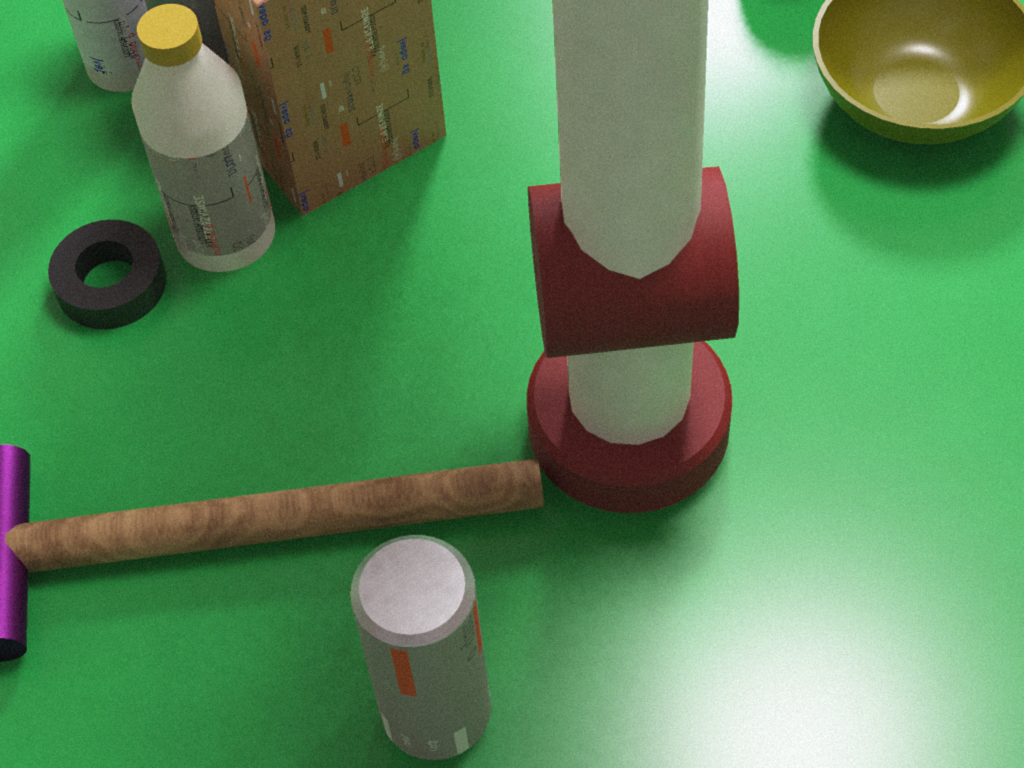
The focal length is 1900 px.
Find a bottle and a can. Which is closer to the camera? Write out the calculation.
Bottle: at (200, 144), depth ≈ 97.3 cm
Can: at (423, 645), depth ≈ 79.3 cm
Compare the depths: 79.3 < 97.3
Answer: can
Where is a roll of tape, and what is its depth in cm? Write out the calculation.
Position in the image: (118, 296)
Endpoints: (55, 295), (159, 253)
Size in pixels = √((159 − 55)² + (295 − 253)²) = 112 px
True size ≈ 6.1 cm
Depth = focal length × true size ÷ size in pixels = 1900 × 6.1 ÷ 112 = 103.5 cm
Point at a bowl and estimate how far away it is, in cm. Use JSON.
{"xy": [922, 64], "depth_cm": 111.9}
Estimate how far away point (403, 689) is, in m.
0.831
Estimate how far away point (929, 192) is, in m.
1.072
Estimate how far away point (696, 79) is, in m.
0.758
